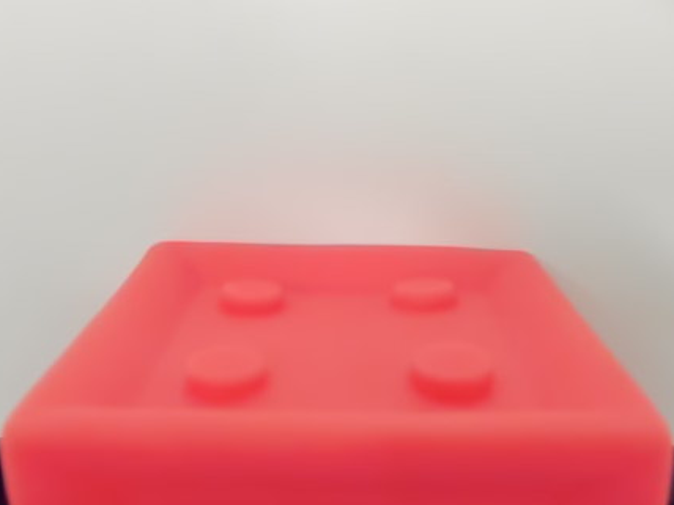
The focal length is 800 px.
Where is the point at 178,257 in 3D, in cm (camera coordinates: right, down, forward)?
(-2.1, 0.1, 10.6)

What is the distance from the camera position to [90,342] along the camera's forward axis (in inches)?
3.17

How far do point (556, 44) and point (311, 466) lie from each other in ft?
0.21

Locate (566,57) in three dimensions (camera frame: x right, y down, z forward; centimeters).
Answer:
(2.9, -2.5, 10.2)

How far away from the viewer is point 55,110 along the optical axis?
0.343 feet

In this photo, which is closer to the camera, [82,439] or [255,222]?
[82,439]

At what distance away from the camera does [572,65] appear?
0.335ft

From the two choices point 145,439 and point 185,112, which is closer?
point 145,439

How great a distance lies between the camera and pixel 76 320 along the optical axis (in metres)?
0.11

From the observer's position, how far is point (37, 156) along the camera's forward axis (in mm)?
106

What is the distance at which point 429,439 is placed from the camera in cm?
6.7

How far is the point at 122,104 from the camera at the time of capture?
4.11 inches

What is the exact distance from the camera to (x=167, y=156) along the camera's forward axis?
0.348 ft

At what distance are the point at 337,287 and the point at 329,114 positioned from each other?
23 millimetres

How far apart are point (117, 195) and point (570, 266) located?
0.205ft

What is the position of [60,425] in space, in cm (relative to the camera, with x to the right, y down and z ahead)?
(-2.3, 1.4, 6.7)

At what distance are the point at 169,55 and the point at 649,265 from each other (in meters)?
0.07

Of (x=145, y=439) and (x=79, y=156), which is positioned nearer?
(x=145, y=439)

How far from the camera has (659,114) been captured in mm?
104

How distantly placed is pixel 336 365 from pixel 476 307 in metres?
0.02

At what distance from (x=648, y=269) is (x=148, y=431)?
74 mm
